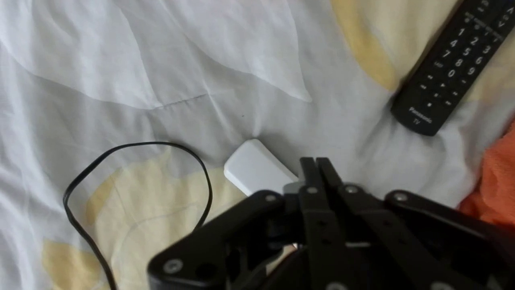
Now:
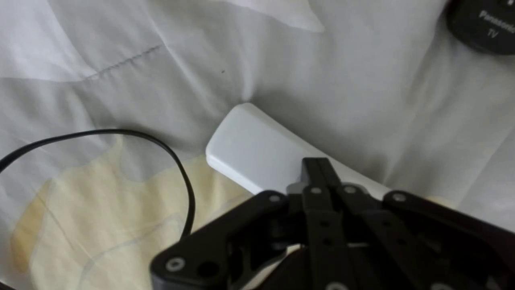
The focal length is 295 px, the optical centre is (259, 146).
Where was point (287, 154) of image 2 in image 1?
[275, 177]
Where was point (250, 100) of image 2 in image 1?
[257, 137]
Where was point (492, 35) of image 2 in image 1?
[416, 123]
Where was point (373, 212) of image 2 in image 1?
on the gripper
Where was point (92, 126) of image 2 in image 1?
[154, 139]
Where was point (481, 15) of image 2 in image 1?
[410, 109]
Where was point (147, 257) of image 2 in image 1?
[173, 228]
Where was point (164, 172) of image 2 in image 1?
[193, 174]
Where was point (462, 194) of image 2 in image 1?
hidden
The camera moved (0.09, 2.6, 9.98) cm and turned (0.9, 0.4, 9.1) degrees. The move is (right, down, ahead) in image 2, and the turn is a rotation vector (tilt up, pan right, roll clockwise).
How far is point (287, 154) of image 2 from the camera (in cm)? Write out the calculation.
Match in image 1: (275, 177)
Lens distortion: small
Without the rotation = (275, 177) rotated by (-0.9, -0.4, -9.1) degrees = (278, 179)
Disparity in y = 179 - 154 = 25 px
Pixels from centre = 179 - 146 = 33 px
Depth = (focal length * move down - pixels from centre * move ahead) / disparity = (295 * 2.6 - 33 * 9.98) / 25 = (767 - 329.34) / 25 = 437.66 / 25 = 17.5 cm
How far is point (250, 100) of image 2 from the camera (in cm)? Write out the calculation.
Match in image 1: (257, 137)
Lens distortion: small
Without the rotation = (257, 137) rotated by (-0.9, -0.4, -9.1) degrees = (254, 142)
Disparity in y = 142 - 100 = 42 px
Pixels from centre = 142 - 146 = -4 px
Depth = (focal length * move down - pixels from centre * move ahead) / disparity = (295 * 2.6 - (-4) * 9.98) / 42 = (767 - (-39.92)) / 42 = 806.92 / 42 = 19.2 cm
